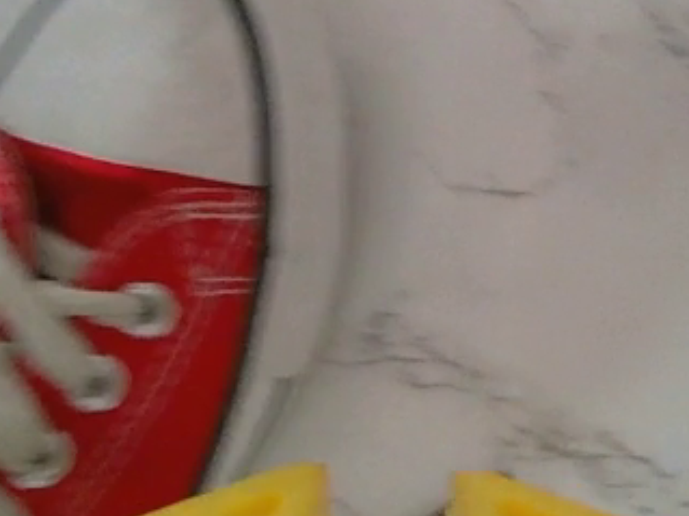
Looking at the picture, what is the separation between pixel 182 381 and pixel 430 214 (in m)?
0.063

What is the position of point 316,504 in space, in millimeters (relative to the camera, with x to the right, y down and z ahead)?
(-3, 23, 84)

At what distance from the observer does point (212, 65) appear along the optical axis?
15.2 centimetres

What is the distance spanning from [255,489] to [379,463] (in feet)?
0.310

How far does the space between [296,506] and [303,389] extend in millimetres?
103

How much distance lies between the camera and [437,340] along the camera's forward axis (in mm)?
178

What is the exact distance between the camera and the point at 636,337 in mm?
166

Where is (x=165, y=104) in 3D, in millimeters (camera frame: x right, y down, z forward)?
(-32, -28, 153)

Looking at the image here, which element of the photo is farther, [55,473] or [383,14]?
[383,14]

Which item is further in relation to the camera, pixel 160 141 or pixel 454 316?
pixel 454 316

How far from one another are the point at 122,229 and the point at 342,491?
0.070 meters

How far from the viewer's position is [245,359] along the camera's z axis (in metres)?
0.157

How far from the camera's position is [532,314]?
0.567ft

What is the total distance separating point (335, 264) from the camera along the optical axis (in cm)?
17.3

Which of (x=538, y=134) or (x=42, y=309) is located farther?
(x=538, y=134)

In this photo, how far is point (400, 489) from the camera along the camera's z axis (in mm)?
176

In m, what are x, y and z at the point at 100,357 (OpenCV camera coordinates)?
(-0.043, 0.017, 0.155)

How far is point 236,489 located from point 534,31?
0.129 meters

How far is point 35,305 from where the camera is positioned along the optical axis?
6.16 inches

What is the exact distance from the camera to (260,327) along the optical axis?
0.157 meters
